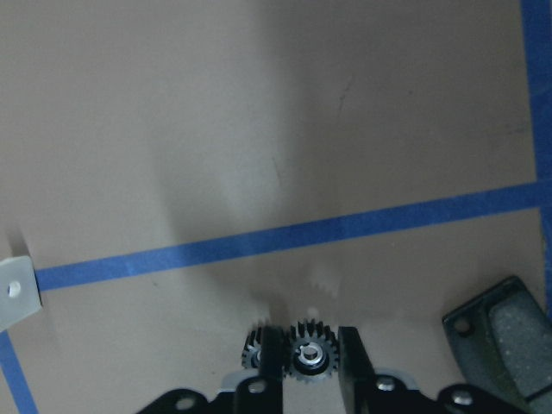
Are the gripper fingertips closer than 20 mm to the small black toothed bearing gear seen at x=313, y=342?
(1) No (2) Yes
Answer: 2
